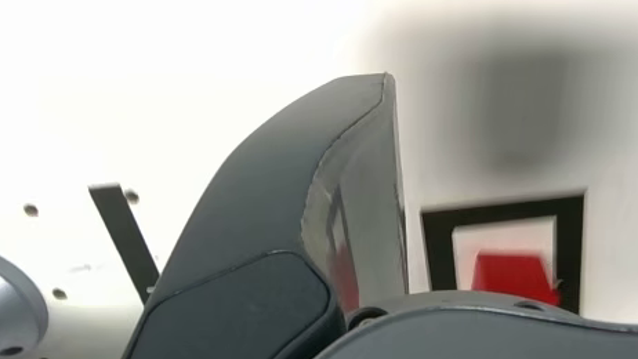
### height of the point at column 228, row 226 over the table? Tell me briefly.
Its height is 7.9 inches.

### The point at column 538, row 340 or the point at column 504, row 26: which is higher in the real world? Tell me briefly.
The point at column 538, row 340 is higher.

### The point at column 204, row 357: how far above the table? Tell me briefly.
Its height is 8.7 inches.

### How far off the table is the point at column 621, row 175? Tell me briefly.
Its height is 0.0 inches.

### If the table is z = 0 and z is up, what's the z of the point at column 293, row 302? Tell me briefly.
Its height is 8.4 inches.

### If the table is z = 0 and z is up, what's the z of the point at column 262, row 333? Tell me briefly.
It's 8.6 inches up.

